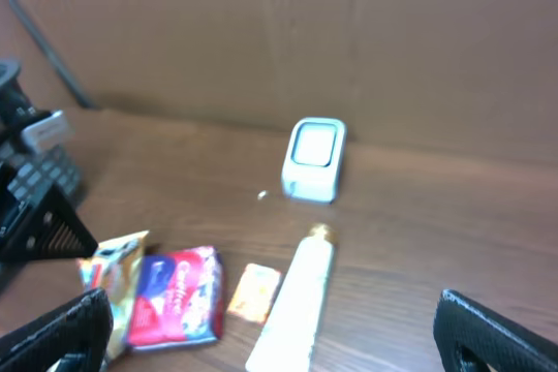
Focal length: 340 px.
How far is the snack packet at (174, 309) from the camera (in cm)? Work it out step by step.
Physical size: about 13.0 cm
Edge pixels: (169, 254), (178, 345)
Apparent size = sqrt((178 - 169)^2 + (345 - 254)^2) = 91 px
Distance = focal length * physical size / apparent size = 340 * 13.0 / 91 = 48.6 cm
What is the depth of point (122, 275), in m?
0.498
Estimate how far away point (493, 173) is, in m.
0.561
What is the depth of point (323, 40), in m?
0.546
